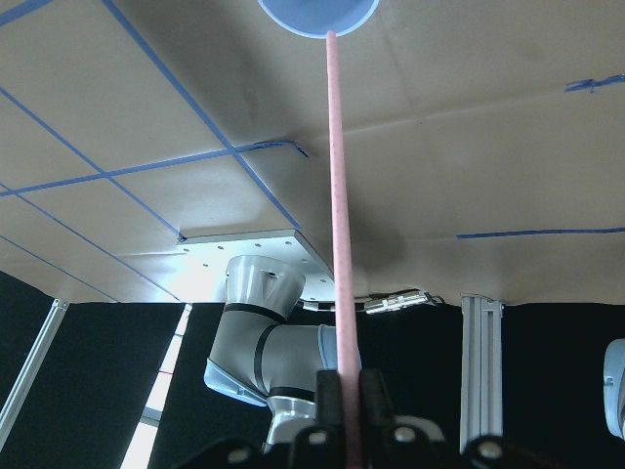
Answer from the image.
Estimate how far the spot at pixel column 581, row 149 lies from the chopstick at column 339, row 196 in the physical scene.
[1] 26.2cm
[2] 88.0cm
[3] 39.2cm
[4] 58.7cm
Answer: 3
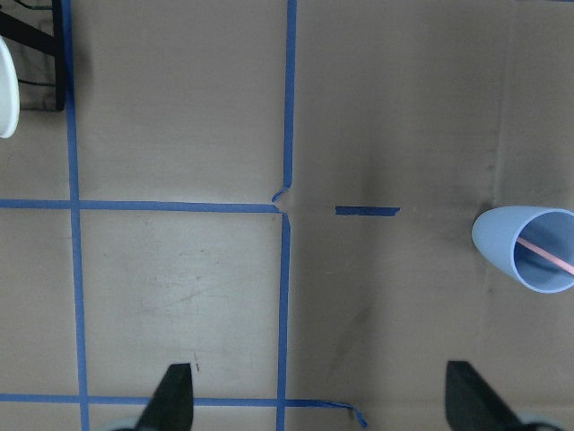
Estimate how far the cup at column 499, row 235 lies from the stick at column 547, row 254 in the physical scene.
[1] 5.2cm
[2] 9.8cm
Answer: 1
